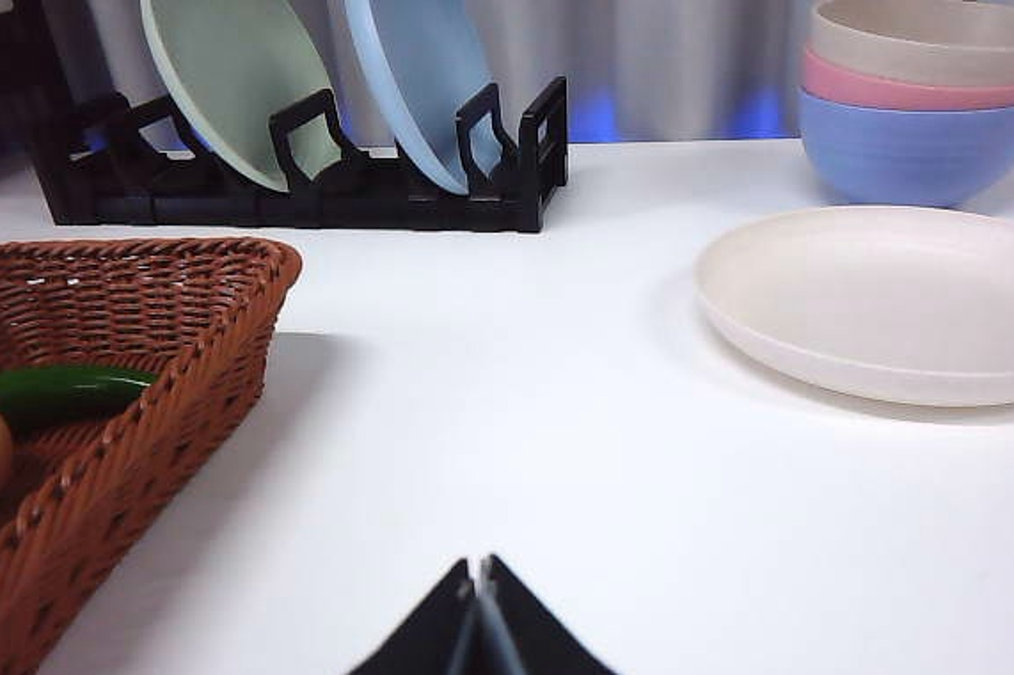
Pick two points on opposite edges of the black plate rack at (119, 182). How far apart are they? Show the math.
True span: about 9.1 cm
Edges: (298, 102), (303, 226)
Span in pixels = sqrt((303 - 298)^2 + (226 - 102)^2) = 124 px
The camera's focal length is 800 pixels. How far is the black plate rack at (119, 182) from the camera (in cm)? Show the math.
Depth = focal length * true span / span in pixels = 800 * 9.1 / 124 = 58.7 cm
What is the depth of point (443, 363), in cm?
41.0
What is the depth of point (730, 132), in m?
0.723
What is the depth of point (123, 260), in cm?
39.6
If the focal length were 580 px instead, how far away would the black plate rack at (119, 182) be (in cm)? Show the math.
Depth = focal length * true span / span in pixels = 580 * 9.1 / 124 = 42.6 cm
